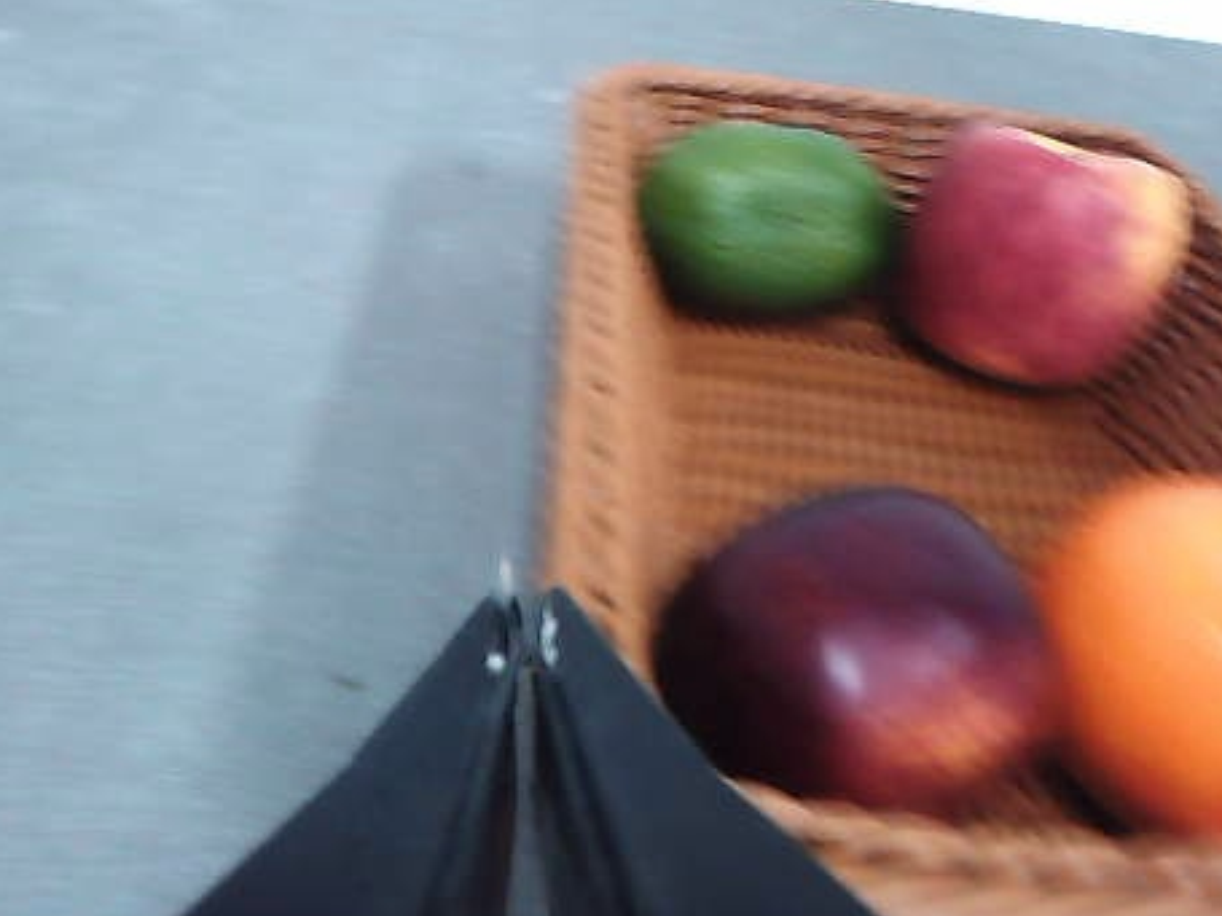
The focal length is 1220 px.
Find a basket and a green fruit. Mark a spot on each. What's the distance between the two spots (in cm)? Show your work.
Basket: pixel (774, 436), depth ~ 33.4 cm
Green fruit: pixel (769, 218), depth ~ 34.9 cm
Offset in the image plane ~ 6.1 cm
Depth offset = 34.9 - 33.4 = 1.5 cm
Straight-line distance = sqrt(offset in the image plane**2 + depth offset**2) = sqrt(6.1**2 + 1.5**2) = 6.3 cm
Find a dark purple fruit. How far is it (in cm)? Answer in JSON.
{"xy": [866, 648], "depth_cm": 19.8}
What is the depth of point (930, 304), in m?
0.354
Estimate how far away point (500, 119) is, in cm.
51.4
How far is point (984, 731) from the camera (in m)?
0.198
